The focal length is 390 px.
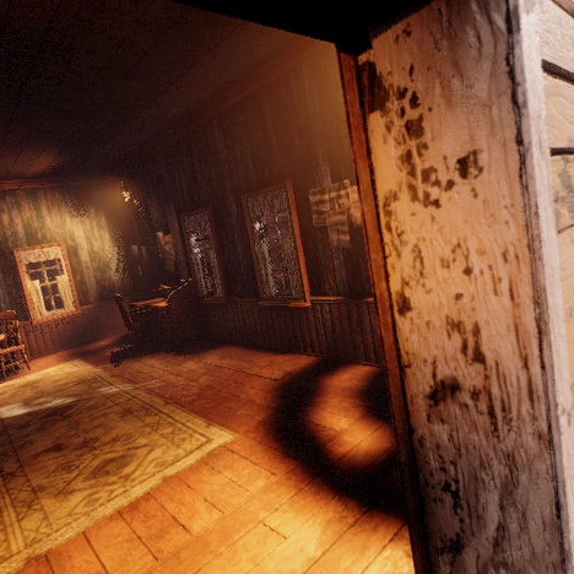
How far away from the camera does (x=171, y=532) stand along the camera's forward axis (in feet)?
8.65

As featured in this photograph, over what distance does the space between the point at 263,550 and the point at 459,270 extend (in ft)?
7.77

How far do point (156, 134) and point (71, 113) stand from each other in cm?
186

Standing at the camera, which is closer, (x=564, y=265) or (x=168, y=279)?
(x=564, y=265)

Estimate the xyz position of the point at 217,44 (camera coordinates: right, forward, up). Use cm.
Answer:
(-77, 421, 266)

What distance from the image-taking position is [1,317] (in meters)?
7.64

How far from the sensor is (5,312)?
300 inches

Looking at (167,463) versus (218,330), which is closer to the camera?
(167,463)

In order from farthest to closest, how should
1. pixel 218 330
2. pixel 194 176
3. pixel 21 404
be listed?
pixel 218 330 > pixel 194 176 > pixel 21 404

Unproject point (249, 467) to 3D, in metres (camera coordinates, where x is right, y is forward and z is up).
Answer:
(-0.31, 3.23, -1.47)

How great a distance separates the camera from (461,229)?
0.67 metres

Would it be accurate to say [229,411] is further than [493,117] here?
Yes

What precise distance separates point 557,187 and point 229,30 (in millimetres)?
3952

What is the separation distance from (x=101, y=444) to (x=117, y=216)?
731cm

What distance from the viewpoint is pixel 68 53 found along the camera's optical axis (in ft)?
12.4

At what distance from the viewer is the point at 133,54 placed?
4.05 meters

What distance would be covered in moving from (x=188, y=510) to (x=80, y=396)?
340cm

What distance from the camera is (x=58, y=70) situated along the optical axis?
4.07 meters

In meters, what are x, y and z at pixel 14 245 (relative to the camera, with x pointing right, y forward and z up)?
(-6.03, 8.39, 0.91)

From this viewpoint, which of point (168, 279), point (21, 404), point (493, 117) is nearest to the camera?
point (493, 117)

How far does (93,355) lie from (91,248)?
292cm

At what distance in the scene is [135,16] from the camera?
3411mm

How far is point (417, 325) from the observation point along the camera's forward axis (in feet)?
2.55
